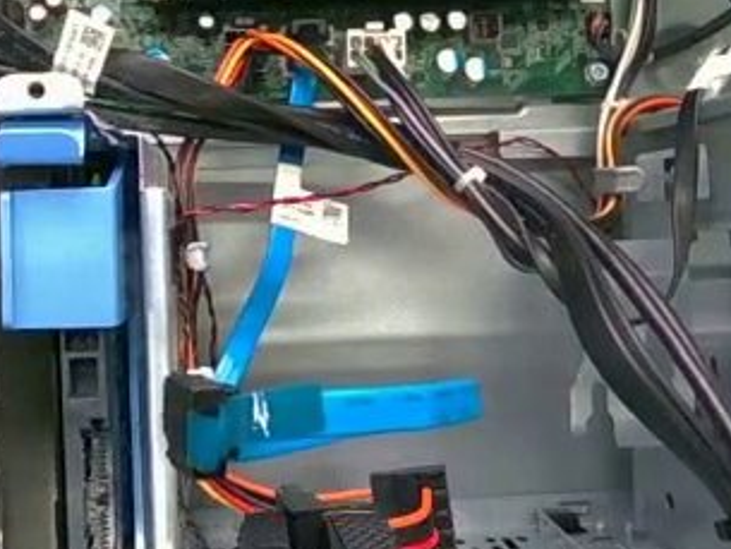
From the viewpoint of this photo, the spot at (x=418, y=82) is 32cm away.
As the crow flies, the spot at (x=463, y=475) to the spot at (x=82, y=308) is 21cm.
The spot at (x=82, y=308) appears at a camera distance of 18cm.
Along the camera's viewing axis, the spot at (x=351, y=528) is 16cm out.
